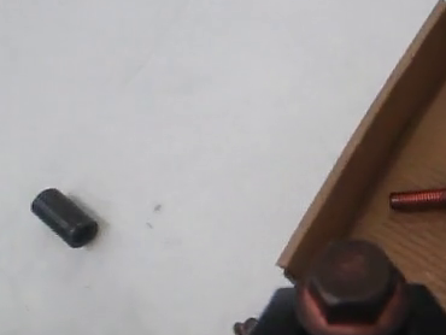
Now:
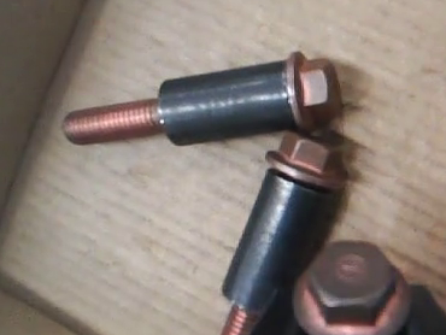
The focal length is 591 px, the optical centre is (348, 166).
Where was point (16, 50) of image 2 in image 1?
[372, 158]
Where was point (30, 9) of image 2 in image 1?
[384, 138]
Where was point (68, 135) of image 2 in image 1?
[391, 204]
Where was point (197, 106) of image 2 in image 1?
out of view
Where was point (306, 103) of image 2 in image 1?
out of view
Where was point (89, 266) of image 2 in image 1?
hidden
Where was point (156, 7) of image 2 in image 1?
[439, 145]
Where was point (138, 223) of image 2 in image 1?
[418, 260]
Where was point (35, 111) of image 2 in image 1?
[364, 193]
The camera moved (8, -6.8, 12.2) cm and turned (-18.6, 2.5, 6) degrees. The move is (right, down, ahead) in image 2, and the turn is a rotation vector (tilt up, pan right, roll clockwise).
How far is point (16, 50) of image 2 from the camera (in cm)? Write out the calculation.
Match in image 1: (372, 158)
Lens distortion: small
With the camera's turn undone = (372, 158) rotated by (18.6, -2.5, -6) degrees = (335, -43)
Shift in x = 335 - 16 = 319 px
Pixels from centre = 335 - 348 = -13 px
Depth = (focal length * move right - pixels from centre * move ahead) / shift = (591 * 8 - (-13) * 12.2) / 319 = (4728 - (-158.6)) / 319 = 4886.6 / 319 = 15.3 cm
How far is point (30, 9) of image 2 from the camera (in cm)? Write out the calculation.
Match in image 1: (384, 138)
Lens distortion: small
With the camera's turn undone = (384, 138) rotated by (18.6, -2.5, -6) degrees = (346, -67)
Shift in x = 346 - 30 = 316 px
Pixels from centre = 346 - 348 = -2 px
Depth = (focal length * move right - pixels from centre * move ahead) / shift = (591 * 8 - (-2) * 12.2) / 316 = (4728 - (-24.4)) / 316 = 4752.4 / 316 = 15.0 cm
